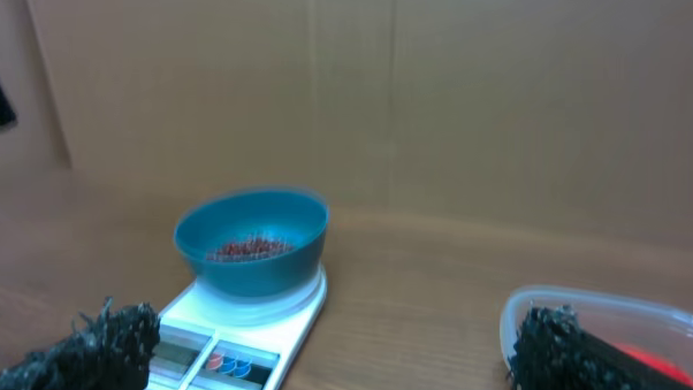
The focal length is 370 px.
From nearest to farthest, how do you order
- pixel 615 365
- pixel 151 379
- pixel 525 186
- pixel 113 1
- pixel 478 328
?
pixel 615 365 < pixel 151 379 < pixel 478 328 < pixel 525 186 < pixel 113 1

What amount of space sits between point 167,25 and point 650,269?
867 millimetres

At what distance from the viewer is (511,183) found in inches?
22.98

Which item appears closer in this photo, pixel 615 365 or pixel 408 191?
pixel 615 365

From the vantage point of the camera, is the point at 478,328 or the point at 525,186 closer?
the point at 478,328

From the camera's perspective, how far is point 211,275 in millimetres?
351

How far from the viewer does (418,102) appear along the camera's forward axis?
23.22 inches

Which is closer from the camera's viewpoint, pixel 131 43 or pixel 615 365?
pixel 615 365

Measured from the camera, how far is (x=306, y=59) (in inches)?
24.60

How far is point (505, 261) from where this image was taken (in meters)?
0.511

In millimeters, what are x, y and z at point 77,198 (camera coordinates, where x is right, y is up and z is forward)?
(-557, -7, 760)

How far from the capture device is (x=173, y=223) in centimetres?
64.2

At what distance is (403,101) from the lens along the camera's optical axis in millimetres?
597

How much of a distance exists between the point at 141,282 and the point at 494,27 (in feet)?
1.940

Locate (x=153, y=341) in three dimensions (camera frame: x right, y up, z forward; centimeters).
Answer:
(-4.9, -3.7, 9.3)

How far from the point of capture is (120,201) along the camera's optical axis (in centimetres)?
73.5

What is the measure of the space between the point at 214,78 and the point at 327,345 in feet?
1.772

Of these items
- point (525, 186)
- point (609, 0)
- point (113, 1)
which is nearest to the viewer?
point (609, 0)

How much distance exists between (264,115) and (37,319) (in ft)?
1.456

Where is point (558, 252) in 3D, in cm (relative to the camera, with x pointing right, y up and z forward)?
(30.0, -8.1, 52.9)

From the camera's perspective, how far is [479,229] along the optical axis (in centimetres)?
59.5

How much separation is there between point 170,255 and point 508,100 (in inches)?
21.39

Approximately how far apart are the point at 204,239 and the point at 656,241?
62.9cm
